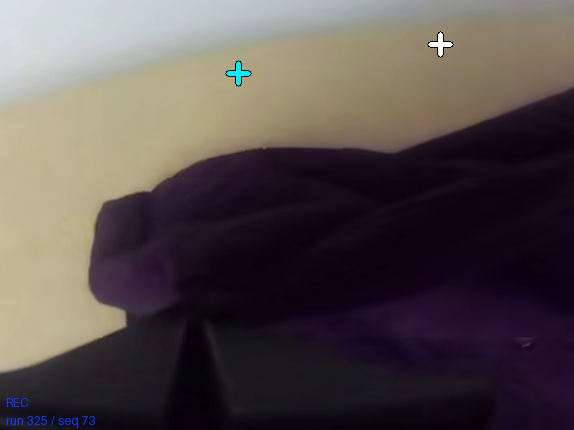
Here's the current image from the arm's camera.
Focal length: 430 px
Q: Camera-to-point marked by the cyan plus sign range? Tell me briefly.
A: About 32.4cm from the camera.
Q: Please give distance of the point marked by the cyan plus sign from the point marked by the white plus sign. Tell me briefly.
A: Roughly 18.2cm.
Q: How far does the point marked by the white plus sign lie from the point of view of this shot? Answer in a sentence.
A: I'd estimate 34.3cm.
